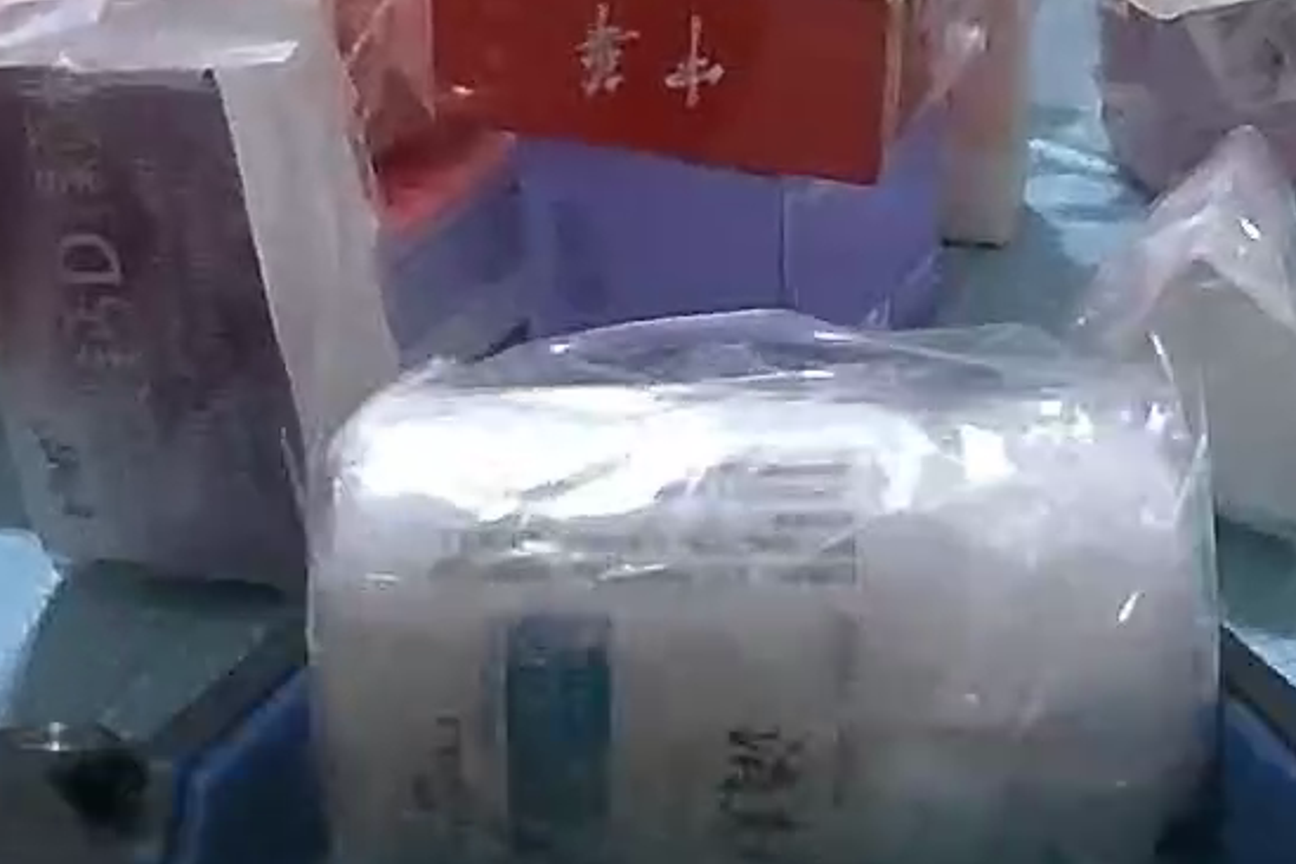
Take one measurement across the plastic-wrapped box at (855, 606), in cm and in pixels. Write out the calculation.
Real span ~ 6.3 cm
Edge pixels: (309, 635), (1215, 588)
Span in pixels = sqrt((1215 - 309)**2 + (635 - 588)**2) = 907 px
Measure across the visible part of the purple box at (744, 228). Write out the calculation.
Real span ~ 5.4 cm
Edge pixels: (530, 245), (937, 213)
Span in pixels = sqrt((937 - 530)**2 + (245 - 213)**2) = 408 px
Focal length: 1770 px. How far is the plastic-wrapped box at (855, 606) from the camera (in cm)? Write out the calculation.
Depth = focal length * real span / span in pixels = 1770 * 6.3 / 907 = 12.3 cm
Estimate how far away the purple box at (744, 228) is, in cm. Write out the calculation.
Depth = focal length * real span / span in pixels = 1770 * 5.4 / 408 = 23.4 cm
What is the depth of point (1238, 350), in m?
0.19
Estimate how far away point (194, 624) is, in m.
0.19
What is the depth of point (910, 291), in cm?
24.1
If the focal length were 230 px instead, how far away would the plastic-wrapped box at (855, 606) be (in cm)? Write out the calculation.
Depth = focal length * real span / span in pixels = 230 * 6.3 / 907 = 1.6 cm
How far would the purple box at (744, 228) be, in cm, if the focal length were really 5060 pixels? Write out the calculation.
Depth = focal length * real span / span in pixels = 5060 * 5.4 / 408 = 67.0 cm
